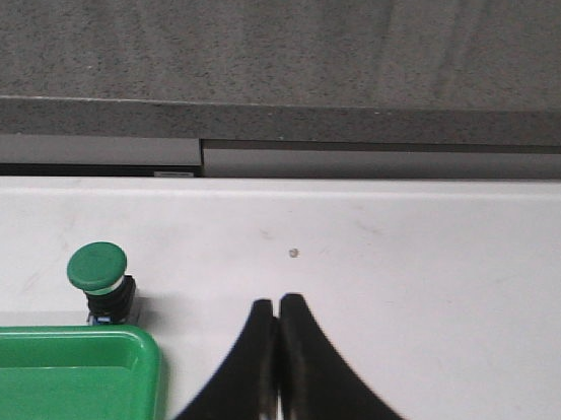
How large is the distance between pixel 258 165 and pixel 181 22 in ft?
0.566

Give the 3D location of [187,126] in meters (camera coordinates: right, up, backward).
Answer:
(-0.084, 0.075, -0.445)

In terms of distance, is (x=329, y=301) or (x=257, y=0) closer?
(x=329, y=301)

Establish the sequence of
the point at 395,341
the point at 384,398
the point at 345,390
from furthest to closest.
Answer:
1. the point at 395,341
2. the point at 384,398
3. the point at 345,390

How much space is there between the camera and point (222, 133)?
45.3 cm

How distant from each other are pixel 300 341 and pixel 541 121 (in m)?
0.448

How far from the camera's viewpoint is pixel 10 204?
466 mm

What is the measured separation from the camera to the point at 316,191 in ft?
1.654

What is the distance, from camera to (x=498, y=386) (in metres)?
0.382

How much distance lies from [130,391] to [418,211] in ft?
1.002

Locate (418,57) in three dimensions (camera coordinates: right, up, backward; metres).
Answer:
(0.138, 0.153, -0.503)

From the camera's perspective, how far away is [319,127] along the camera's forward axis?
1.481 feet

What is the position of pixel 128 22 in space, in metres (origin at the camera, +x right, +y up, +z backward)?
(-0.158, 0.194, -0.515)

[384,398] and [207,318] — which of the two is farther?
[207,318]

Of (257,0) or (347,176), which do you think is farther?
(257,0)

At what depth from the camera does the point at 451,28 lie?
54.9 centimetres

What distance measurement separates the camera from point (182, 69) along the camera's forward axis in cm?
46.2

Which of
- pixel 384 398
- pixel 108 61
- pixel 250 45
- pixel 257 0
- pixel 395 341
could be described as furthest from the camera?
pixel 257 0

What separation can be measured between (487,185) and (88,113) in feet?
1.303

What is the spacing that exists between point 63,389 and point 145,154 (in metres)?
0.227

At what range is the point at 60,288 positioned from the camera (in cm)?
41.0

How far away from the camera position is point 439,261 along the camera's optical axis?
455mm

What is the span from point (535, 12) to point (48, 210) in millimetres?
577
